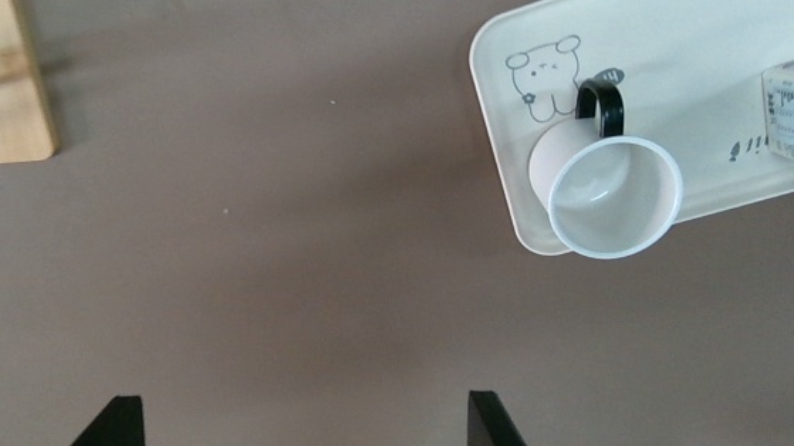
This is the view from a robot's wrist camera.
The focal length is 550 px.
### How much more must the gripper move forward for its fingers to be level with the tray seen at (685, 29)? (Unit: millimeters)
That'd be 278 millimeters.

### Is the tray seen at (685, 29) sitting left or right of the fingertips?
Confirmed: right.

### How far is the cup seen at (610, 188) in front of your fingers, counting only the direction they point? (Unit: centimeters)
Around 31.9 centimeters to go.

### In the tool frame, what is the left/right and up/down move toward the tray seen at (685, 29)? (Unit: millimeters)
It's 276 millimeters to the right and 170 millimeters up in the gripper's frame.

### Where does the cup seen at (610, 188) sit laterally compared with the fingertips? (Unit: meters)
Probably 0.242 meters to the right.

